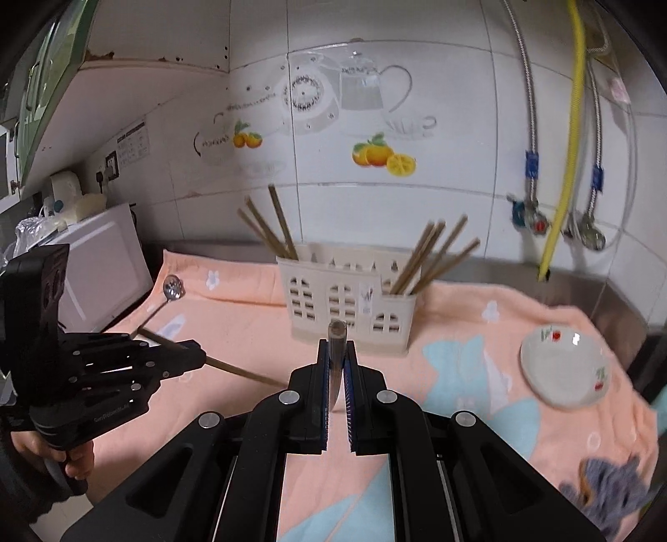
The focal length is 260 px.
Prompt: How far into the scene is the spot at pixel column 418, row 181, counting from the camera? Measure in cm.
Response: 36.1 centimetres.

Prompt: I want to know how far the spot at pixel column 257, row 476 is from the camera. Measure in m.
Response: Roughly 0.043 metres.

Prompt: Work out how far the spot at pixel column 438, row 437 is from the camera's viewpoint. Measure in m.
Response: Roughly 0.061 metres.

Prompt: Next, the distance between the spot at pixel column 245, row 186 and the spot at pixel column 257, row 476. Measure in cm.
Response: Around 48.5 centimetres, point to point.

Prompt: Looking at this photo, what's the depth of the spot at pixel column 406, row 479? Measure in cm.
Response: Around 4.3 centimetres.

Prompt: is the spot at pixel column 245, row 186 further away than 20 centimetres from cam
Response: Yes

